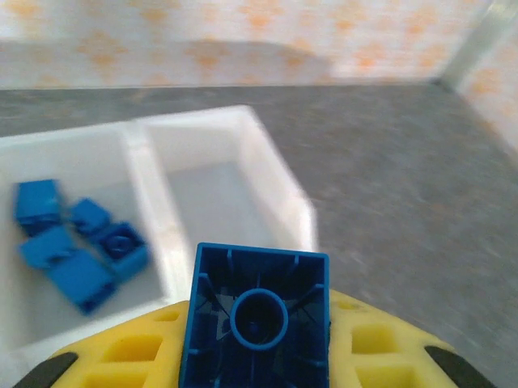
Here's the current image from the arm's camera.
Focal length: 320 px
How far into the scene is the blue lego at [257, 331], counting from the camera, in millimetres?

~85 millimetres

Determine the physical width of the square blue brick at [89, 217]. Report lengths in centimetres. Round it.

~3 centimetres

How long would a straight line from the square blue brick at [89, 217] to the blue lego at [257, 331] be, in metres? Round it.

~0.24 metres

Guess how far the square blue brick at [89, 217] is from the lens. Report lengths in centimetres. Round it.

~27 centimetres

